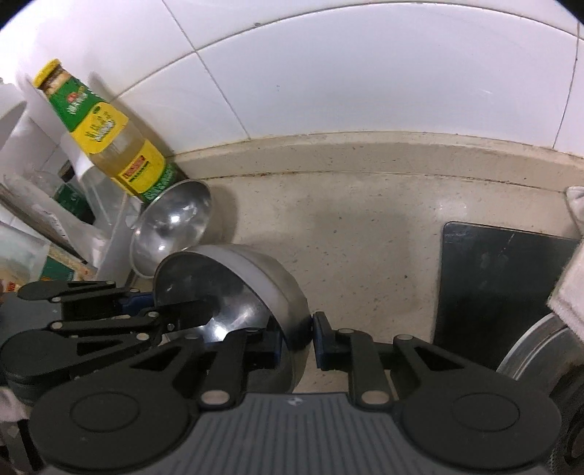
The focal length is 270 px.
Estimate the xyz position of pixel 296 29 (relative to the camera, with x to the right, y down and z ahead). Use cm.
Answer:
(0.3, -17.0, 15.3)

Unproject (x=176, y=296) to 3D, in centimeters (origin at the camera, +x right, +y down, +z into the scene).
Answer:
(-7.7, 2.9, 16.6)

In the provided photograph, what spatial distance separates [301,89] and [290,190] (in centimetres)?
10.9

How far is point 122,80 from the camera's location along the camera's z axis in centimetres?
22.1

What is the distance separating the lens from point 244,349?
8.5cm

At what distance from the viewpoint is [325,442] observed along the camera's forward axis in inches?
1.68

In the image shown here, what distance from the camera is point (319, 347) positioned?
0.098 metres

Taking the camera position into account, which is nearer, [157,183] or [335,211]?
[335,211]

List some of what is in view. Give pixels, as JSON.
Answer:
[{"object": "clutter", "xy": [40, 219]}]

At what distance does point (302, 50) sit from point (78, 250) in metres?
0.346

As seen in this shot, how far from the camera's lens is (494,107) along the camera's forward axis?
0.492 feet

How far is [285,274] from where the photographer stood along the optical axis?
0.413 feet

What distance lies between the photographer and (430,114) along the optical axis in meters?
0.187

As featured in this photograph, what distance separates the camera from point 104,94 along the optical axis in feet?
0.785

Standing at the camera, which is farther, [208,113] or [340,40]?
[208,113]

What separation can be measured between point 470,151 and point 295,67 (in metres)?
0.168

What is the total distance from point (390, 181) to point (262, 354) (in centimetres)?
21.4

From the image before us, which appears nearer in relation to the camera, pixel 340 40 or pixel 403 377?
pixel 403 377
